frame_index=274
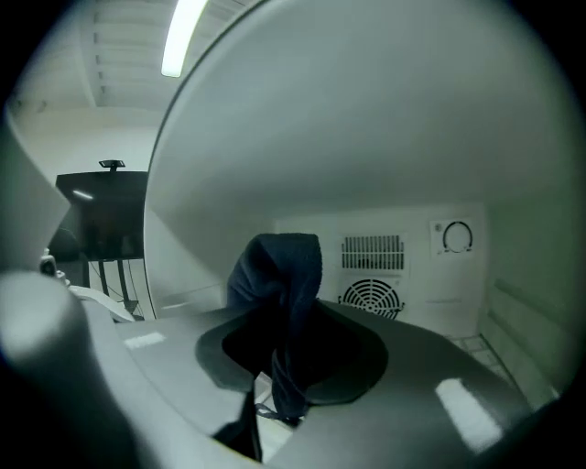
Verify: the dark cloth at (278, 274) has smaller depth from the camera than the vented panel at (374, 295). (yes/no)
Yes.
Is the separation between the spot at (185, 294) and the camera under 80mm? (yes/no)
No.
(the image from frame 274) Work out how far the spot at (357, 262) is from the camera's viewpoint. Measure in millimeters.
190mm.
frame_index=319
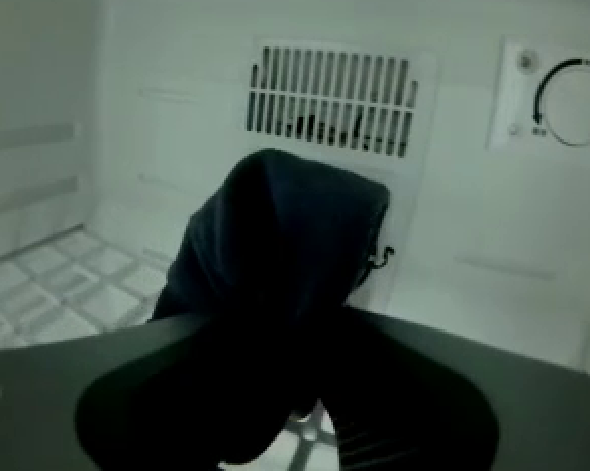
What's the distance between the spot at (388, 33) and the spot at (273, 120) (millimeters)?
72mm.
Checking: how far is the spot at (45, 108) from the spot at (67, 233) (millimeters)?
96mm.
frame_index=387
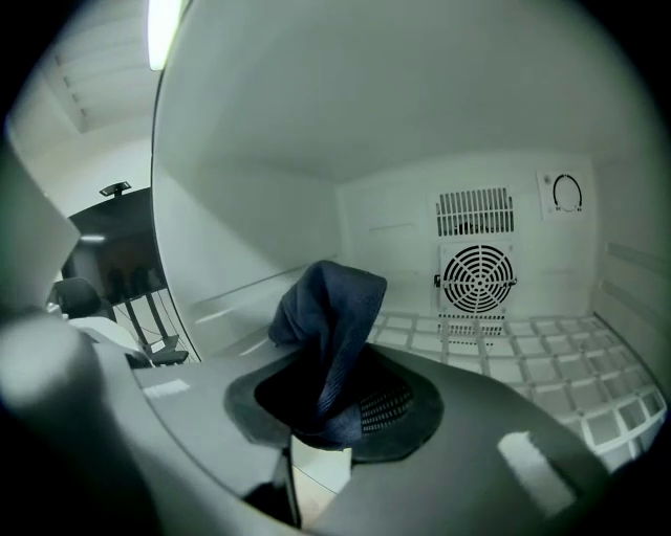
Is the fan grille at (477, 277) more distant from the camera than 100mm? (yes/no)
Yes.
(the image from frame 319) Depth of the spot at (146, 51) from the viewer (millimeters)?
157mm.
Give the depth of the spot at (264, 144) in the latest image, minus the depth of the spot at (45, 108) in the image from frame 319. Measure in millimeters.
-71mm.
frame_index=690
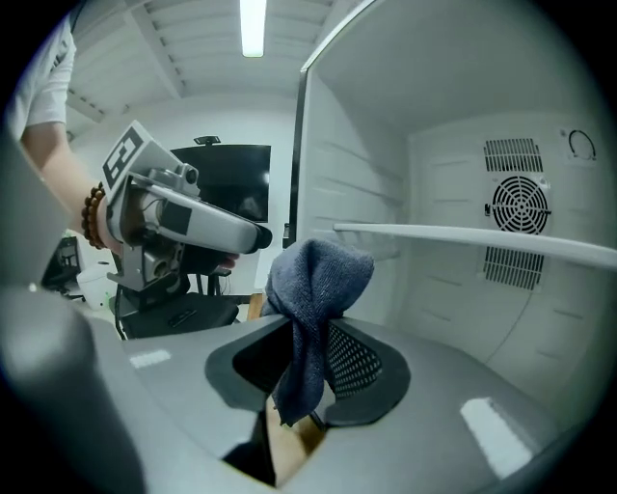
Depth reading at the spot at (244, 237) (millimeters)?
96mm.
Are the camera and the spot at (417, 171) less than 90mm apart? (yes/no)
No.
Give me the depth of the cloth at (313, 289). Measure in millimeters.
95mm.
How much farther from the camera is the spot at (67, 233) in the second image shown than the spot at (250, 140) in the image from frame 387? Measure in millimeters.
131mm.
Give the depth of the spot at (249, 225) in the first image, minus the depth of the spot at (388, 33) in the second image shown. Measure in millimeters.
106mm.
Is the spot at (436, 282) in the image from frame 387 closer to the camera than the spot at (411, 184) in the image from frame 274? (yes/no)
No.
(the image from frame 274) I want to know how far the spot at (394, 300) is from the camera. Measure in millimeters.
156mm.
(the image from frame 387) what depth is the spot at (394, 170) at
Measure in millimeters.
168mm.
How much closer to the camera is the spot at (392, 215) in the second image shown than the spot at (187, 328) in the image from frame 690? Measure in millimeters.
358mm.
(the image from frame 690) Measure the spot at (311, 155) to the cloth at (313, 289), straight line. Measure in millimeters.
121mm.
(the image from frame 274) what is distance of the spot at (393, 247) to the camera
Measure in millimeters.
165mm.
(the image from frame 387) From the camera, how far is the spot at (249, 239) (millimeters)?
120mm.
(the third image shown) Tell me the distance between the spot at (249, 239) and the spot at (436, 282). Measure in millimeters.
204mm.
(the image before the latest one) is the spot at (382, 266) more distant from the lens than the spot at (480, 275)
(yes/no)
Yes.
